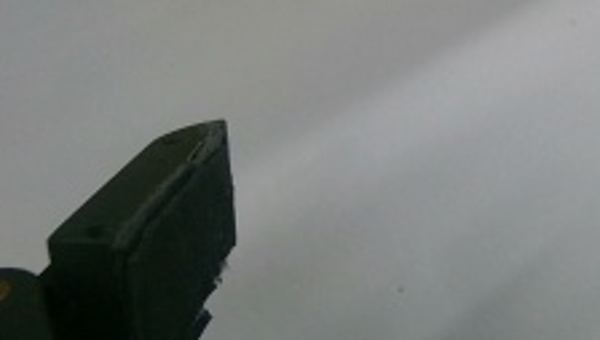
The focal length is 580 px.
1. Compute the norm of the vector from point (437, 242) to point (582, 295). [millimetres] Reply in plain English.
The distance is about 47 millimetres.
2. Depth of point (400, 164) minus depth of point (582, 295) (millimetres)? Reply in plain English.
32 millimetres farther.
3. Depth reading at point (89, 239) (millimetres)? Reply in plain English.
Roughly 70 millimetres.
